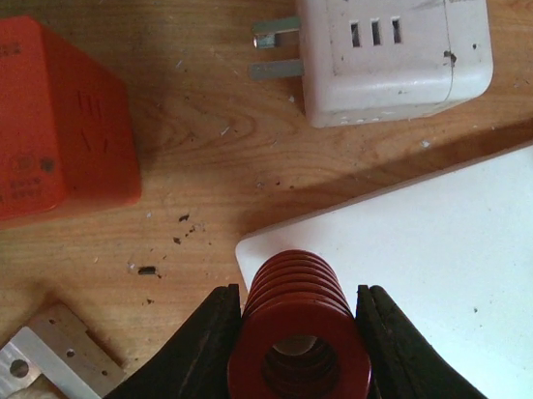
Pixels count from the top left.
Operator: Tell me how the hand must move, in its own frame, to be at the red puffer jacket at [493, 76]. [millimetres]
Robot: No red puffer jacket in view.
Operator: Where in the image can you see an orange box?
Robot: [53, 120]
